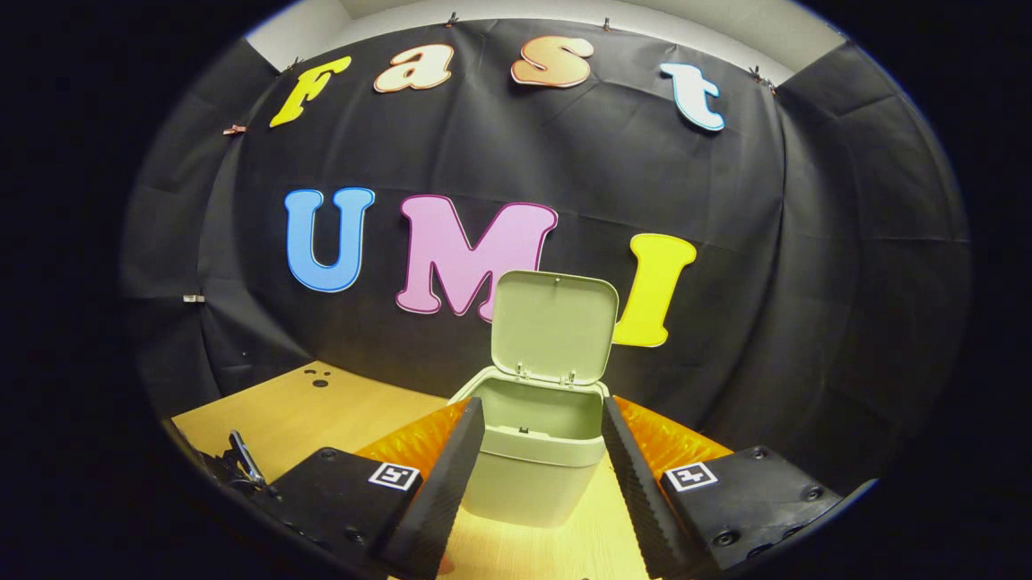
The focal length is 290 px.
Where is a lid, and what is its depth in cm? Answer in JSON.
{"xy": [553, 312], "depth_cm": 42.5}
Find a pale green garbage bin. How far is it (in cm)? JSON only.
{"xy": [541, 390], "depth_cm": 44.5}
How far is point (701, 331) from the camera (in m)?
0.621
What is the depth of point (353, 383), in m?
0.675
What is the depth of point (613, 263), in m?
0.591
